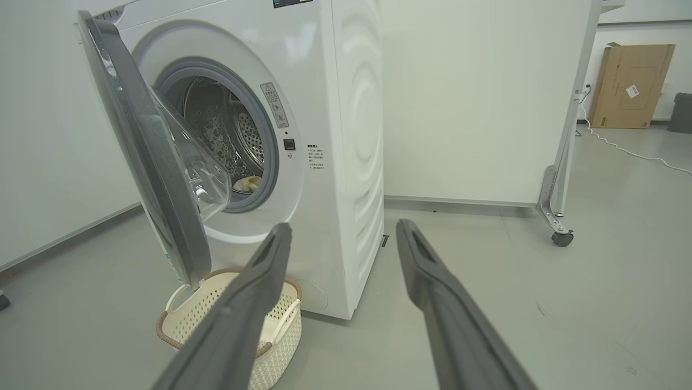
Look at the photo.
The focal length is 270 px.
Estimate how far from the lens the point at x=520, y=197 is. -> around 1072 mm
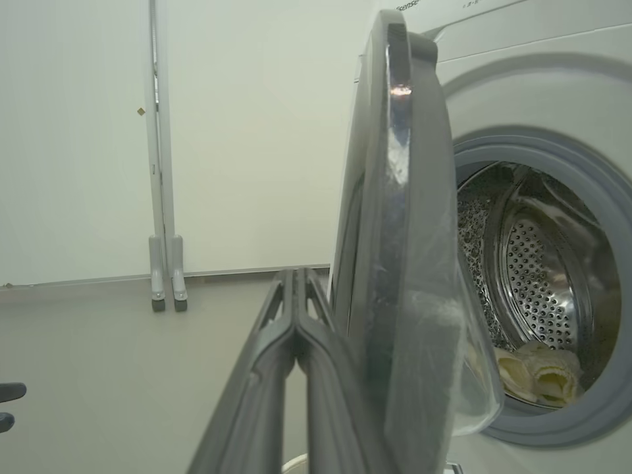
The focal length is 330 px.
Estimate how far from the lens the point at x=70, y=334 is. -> around 957 mm
